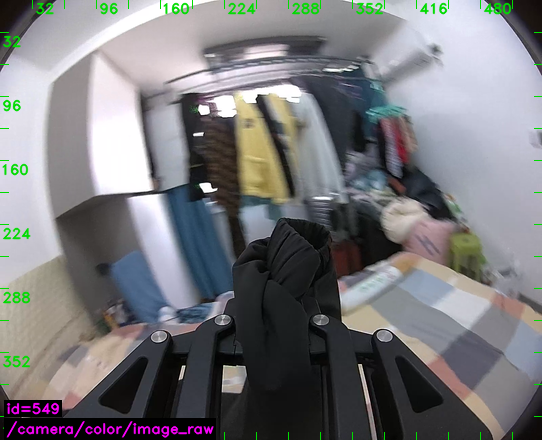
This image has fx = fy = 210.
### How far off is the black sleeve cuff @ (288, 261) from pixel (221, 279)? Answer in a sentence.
As the crow flies, pixel (221, 279) to the black sleeve cuff @ (288, 261) is 2.10 m.

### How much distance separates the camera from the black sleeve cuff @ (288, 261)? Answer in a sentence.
The image puts the black sleeve cuff @ (288, 261) at a depth of 0.10 m.

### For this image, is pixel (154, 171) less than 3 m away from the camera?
Yes

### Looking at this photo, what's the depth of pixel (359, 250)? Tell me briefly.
Pixel (359, 250) sits 1.72 m from the camera.

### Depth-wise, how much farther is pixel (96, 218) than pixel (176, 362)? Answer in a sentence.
In this image, pixel (96, 218) is behind pixel (176, 362) by roughly 1.05 m.

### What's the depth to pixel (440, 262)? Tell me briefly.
Pixel (440, 262) lies at roughly 1.12 m from the camera.

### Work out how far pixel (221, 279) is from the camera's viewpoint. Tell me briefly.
The camera depth at pixel (221, 279) is 2.07 m.

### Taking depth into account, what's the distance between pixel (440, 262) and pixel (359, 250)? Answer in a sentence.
Measured in 3D, the distance from pixel (440, 262) to pixel (359, 250) is 0.75 m.

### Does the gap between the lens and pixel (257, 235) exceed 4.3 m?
No

